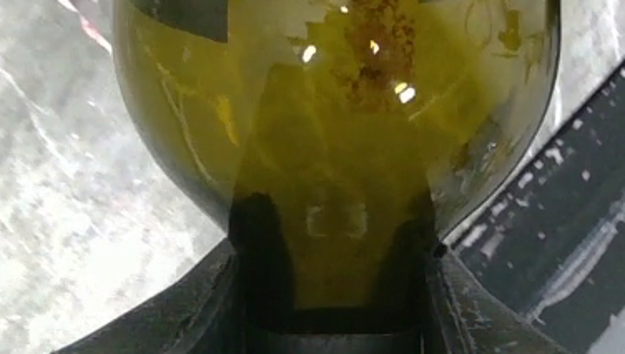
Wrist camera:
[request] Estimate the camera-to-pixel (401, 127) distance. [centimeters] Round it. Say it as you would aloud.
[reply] Ten centimetres.
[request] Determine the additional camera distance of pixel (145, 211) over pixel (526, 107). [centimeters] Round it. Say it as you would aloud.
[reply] Eighteen centimetres.
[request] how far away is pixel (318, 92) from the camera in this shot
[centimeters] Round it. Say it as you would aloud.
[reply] Ten centimetres.
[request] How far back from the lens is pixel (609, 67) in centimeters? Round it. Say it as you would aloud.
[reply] Thirty-seven centimetres.
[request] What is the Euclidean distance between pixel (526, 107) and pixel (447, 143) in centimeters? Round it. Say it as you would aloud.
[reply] Two centimetres.
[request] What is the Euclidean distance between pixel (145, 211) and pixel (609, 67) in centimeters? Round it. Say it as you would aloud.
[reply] Twenty-five centimetres.
